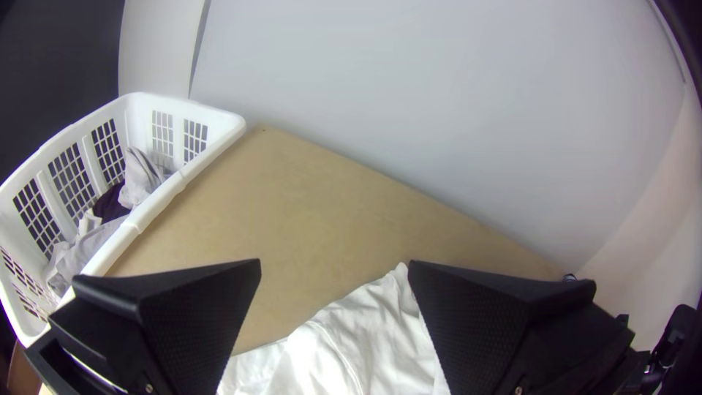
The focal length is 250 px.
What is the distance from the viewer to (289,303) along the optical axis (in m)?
0.269

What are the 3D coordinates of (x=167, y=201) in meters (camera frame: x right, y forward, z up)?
(-0.221, 0.285, 0.001)

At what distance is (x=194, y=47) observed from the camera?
63.7cm

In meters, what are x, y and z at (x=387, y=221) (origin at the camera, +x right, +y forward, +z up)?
(0.096, 0.438, -0.033)

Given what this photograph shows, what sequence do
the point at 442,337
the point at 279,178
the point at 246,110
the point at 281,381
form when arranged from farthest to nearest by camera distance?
the point at 246,110, the point at 279,178, the point at 281,381, the point at 442,337

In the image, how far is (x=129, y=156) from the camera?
0.448 metres

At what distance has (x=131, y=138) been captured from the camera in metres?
0.507

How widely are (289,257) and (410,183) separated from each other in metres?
0.534

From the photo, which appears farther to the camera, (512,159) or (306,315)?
(512,159)

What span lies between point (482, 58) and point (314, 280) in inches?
24.76

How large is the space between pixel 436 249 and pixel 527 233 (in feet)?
1.998

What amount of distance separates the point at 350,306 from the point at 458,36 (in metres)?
0.630

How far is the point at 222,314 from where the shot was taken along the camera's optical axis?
0.234 ft

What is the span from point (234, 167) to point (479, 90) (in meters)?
0.603

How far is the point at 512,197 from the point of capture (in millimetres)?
669

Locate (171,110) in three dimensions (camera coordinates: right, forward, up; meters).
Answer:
(-0.390, 0.489, 0.222)

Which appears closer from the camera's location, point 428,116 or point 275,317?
point 275,317

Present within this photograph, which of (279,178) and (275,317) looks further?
(279,178)

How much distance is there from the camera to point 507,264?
0.475 m

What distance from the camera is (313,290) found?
0.958ft

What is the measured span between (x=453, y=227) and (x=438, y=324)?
18.72 inches

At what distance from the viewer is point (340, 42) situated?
0.557 m

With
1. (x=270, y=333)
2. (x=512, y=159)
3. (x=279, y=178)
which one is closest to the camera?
(x=270, y=333)
